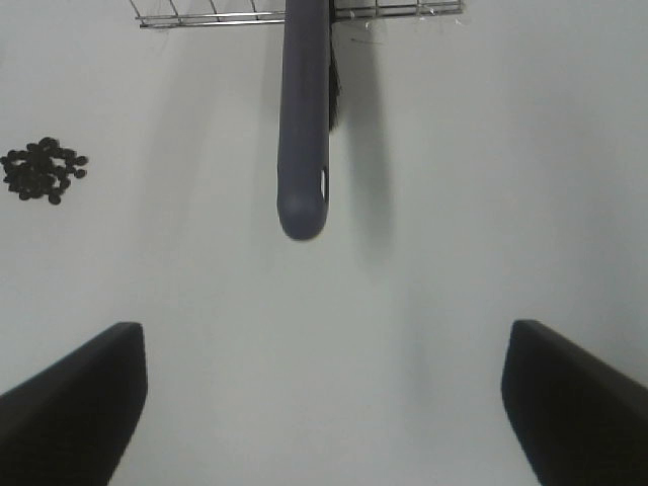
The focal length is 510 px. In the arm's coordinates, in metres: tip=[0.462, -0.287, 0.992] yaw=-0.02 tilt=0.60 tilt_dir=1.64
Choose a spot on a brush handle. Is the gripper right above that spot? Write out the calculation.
Brush handle: pixel (302, 166)
Spot straight below the gripper: (335, 349)
Gap right in the picture ≈ -0.016 m
Gap up in the picture ≈ 0.096 m
Picture right, in the arm's axes = (cos(yaw), sin(yaw)) = (cos(-0.02), sin(-0.02)) = (1.000, -0.020)
Picture up, in the arm's axes = (-sin(yaw), cos(yaw)) = (0.020, 1.000)
Move = gap right · picture right + gap up · picture up = -0.016 · (1.000, -0.020) + 0.096 · (0.020, 1.000) = (-0.014, 0.096) m
Goal = tip + move = (0.462, -0.287) + (-0.014, 0.096) = (0.448, -0.191) m
Length of the move = √((-0.014)² + 0.096²) = 0.097 m
Lined up (within 0.02 m)? 0.097 ≥ 0.02, so no
